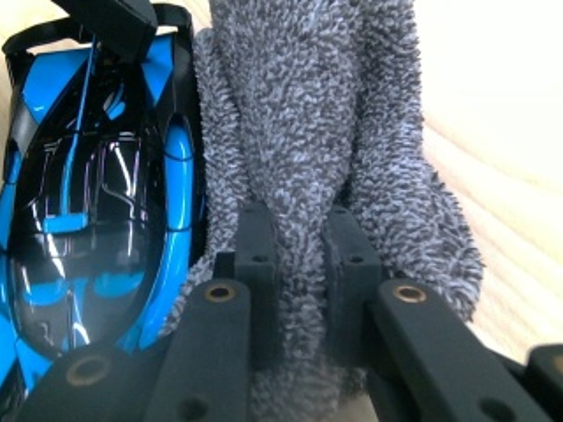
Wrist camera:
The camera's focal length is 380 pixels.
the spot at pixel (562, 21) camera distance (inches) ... 6.5
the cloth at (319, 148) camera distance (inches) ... 3.3
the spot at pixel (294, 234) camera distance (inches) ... 3.2
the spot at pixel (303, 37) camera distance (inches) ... 3.3
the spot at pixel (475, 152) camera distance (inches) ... 5.5
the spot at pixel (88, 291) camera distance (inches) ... 3.8
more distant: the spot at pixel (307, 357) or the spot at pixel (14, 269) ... spot at pixel (14, 269)
